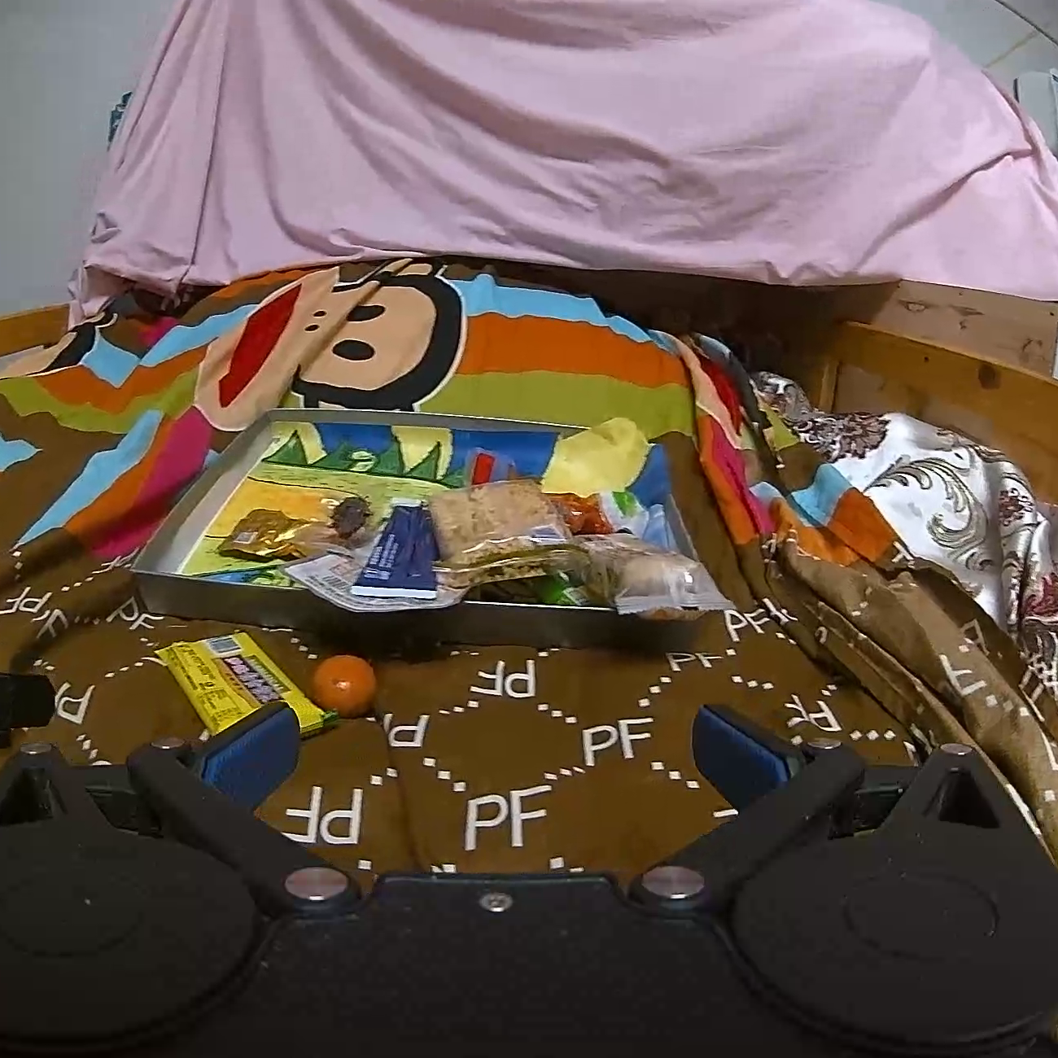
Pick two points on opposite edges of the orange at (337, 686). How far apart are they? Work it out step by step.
Real span ≈ 3.4 cm
Endpoints: (311, 686), (378, 686)
Span in the image = 378 - 311 = 67 px
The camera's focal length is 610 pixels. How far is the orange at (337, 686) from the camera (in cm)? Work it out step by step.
Distance = focal length * real span / span in the image = 610 * 3.4 / 67 = 31.0 cm
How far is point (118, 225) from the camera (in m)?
0.695
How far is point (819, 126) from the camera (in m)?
0.525
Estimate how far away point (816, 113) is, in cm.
51.7
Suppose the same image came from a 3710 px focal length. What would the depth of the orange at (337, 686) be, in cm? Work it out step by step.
Distance = focal length * real span / span in the image = 3710 * 3.4 / 67 = 188.3 cm
